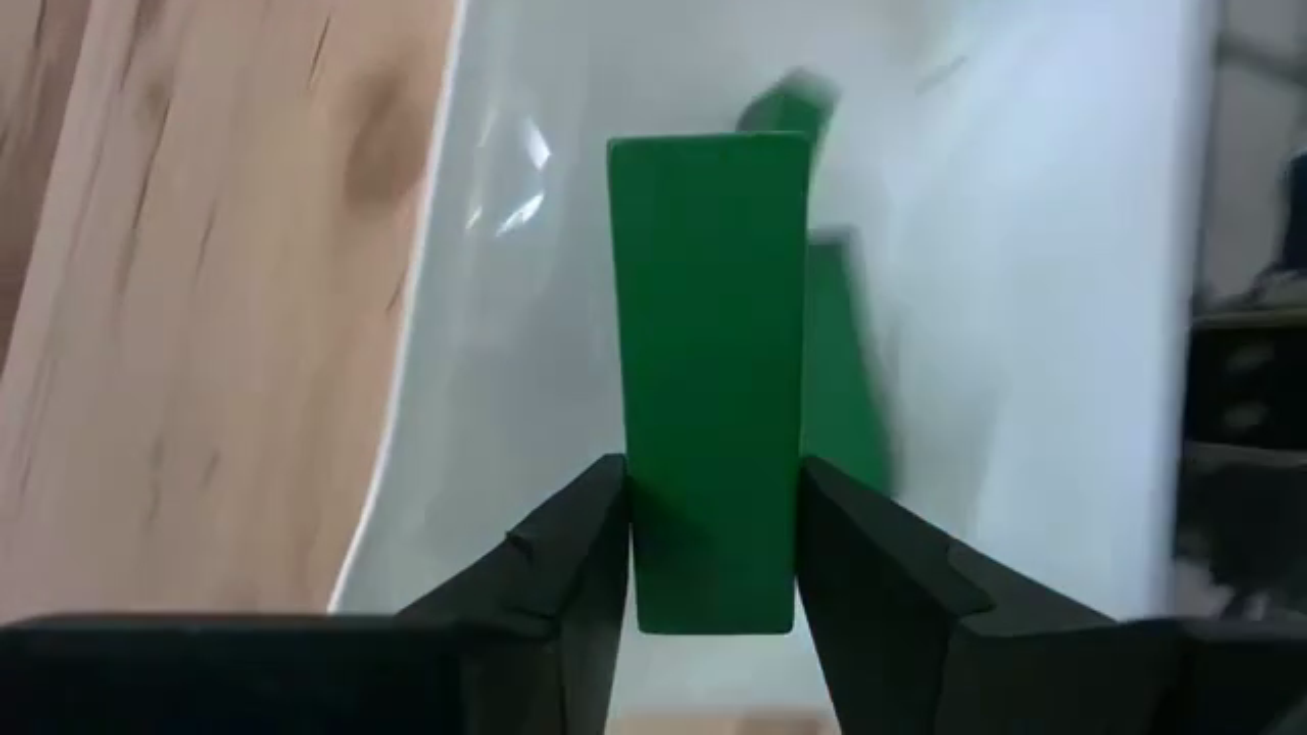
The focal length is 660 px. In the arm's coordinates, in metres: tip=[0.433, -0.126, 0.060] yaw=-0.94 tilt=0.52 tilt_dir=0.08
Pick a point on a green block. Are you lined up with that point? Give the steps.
Green block: at (705, 348)
Where the gripper would land: (719, 489)
Offset right in the image ~ -0.010 m
Offset up in the image ~ 0.020 m
Image right, in the arm's axes = (cos(yaw), sin(yaw)) = (cos(-0.94), sin(-0.94)) = (0.590, -0.808)
Image up, in the arm's axes = (-sin(yaw), cos(yaw)) = (0.808, 0.590)
Move = offset right * image right + offset up * image up = -0.010 * (0.590, -0.808) + 0.020 * (0.808, 0.590) = (0.010, 0.020) m
New position = tip + move = (0.433, -0.126) + (0.010, 0.020) = (0.443, -0.106) m
Distance to move = sqrt(0.010**2 + 0.020**2) = 0.022 m
Lined up (within 0.02 m)? 0.022 >= 0.02, so no
